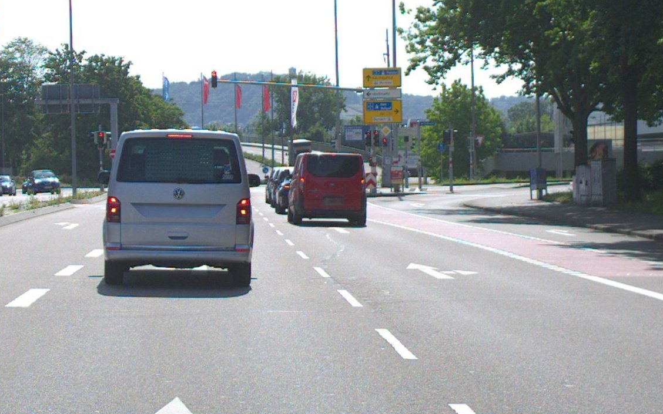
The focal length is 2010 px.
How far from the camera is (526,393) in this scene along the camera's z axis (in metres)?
13.6

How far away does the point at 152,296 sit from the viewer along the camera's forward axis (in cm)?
2297

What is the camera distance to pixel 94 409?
40.4 ft

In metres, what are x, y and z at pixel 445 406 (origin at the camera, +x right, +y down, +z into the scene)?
(0.72, 1.25, 12.77)

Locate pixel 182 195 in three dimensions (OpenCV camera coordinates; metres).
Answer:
(-1.78, -0.14, 23.92)

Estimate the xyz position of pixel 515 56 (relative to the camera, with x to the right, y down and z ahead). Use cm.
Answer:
(632, -515, 6964)

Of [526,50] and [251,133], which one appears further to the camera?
[526,50]

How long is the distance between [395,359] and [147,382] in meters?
2.56

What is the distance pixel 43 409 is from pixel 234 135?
1197 centimetres

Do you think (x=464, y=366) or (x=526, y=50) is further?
(x=526, y=50)

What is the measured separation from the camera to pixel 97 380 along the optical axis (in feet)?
46.1

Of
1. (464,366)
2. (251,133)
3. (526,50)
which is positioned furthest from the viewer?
(526,50)

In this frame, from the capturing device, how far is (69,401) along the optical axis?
12811 mm

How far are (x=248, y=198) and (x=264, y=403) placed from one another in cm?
1130

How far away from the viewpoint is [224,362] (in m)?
15.4

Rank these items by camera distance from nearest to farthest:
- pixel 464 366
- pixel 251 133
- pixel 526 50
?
pixel 464 366, pixel 251 133, pixel 526 50

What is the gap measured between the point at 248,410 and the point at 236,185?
11.7 metres

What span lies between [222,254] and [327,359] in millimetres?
8212

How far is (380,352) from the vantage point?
16.4 meters

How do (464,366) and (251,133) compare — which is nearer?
(464,366)

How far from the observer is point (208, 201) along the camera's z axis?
2394 centimetres

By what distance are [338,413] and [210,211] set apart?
39.3 feet

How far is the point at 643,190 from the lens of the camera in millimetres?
69126
